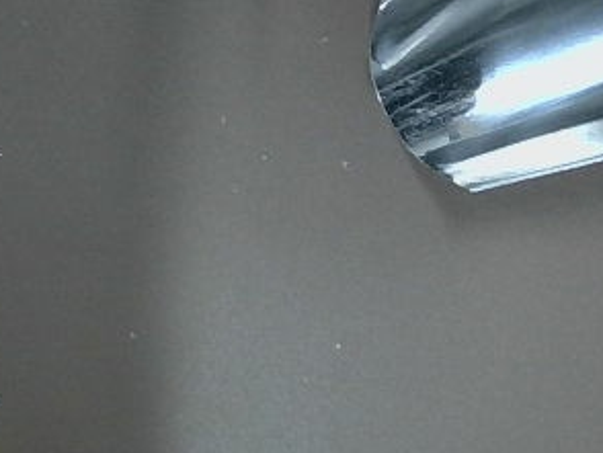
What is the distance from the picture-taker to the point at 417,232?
0.33 m

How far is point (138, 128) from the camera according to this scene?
322mm

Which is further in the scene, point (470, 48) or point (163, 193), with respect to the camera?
point (163, 193)

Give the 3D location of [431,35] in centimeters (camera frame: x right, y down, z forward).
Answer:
(4.3, -6.2, 30.5)

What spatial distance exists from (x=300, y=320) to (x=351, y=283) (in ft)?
0.07

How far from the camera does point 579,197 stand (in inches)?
12.75

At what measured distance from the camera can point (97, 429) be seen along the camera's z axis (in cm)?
33.6

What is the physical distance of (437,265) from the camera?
327 millimetres

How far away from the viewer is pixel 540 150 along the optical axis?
1.012ft

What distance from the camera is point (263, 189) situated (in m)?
0.32

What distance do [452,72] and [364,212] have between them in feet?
0.18

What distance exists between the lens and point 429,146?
31.5cm

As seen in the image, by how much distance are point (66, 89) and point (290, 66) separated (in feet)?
0.24

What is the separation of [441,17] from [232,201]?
0.307ft

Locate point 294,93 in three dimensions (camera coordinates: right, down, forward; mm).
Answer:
(-2, -45, 319)

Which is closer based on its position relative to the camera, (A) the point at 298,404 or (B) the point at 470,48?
(B) the point at 470,48

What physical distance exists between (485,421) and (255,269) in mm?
97

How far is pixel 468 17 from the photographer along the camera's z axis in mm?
300

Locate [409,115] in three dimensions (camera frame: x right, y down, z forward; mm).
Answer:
(36, -37, 314)

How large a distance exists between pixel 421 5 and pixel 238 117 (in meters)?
0.07
